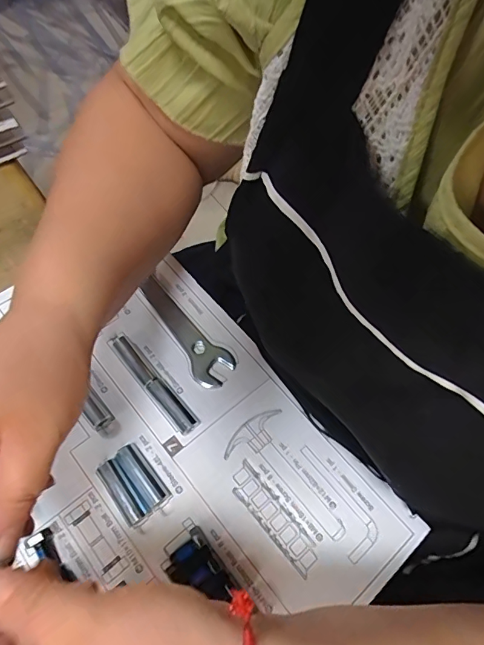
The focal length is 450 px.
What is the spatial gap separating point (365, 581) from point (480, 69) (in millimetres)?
311

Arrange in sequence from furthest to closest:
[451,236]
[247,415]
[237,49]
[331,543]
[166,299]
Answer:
[166,299] → [247,415] → [331,543] → [237,49] → [451,236]

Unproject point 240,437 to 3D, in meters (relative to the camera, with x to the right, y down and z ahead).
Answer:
(-0.001, 0.090, 0.354)

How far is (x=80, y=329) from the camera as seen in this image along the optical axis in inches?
9.24

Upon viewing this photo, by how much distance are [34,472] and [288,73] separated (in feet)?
0.720

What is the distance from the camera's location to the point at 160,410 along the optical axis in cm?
35.4

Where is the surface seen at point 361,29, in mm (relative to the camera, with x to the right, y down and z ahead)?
(51, -125, 191)

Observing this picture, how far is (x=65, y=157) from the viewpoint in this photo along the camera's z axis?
0.295 meters

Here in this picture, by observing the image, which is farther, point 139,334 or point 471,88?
point 139,334

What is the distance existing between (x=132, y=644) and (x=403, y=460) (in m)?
0.150

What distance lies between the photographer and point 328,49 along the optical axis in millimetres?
201

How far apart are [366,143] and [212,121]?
4.90 inches

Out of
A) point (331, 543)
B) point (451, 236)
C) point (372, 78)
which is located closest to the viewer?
point (451, 236)

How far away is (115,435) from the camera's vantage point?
0.347 metres

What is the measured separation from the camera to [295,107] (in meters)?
0.219

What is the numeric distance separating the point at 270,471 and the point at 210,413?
0.211ft

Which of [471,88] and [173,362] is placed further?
[173,362]

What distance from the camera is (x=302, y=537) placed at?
32.4 cm

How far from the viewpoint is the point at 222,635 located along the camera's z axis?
17.0 cm

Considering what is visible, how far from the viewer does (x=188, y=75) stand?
0.272 meters

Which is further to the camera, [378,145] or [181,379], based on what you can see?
[181,379]

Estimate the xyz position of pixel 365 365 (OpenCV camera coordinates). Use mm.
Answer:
(59, 21, 217)

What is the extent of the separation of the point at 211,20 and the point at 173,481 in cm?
29.3
